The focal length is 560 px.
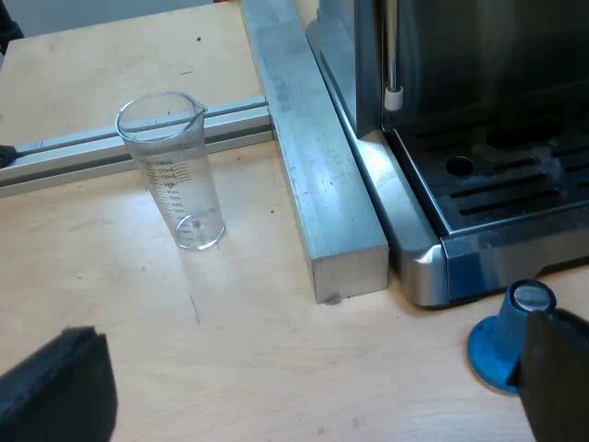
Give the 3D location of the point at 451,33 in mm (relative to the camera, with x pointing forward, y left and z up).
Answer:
(377, -100, 135)

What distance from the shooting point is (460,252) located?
344 millimetres

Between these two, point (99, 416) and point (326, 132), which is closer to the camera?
point (99, 416)

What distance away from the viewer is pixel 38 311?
0.41 m

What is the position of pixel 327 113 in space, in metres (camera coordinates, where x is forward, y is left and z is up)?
(0.448, -0.020, 0.098)

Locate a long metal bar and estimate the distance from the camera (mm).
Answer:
[317, 157], 415 mm

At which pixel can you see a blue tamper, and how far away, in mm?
[511,336], 311 mm

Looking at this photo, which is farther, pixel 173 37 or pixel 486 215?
pixel 173 37

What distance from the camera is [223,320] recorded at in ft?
1.29

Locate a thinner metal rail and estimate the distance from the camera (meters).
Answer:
(110,147), 0.488 meters

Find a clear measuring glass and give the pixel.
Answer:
[175,170]

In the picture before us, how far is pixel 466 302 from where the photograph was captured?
0.38 m

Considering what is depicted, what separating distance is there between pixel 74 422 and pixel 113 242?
379 millimetres

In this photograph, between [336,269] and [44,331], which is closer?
[336,269]

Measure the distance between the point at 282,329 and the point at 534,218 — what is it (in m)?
0.18

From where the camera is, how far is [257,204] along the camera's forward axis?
1.521 ft

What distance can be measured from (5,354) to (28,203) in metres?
0.15

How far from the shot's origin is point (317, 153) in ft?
1.37

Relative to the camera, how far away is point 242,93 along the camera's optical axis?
22.39 inches

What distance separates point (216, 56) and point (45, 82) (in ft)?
0.62

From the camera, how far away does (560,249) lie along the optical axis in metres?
0.36
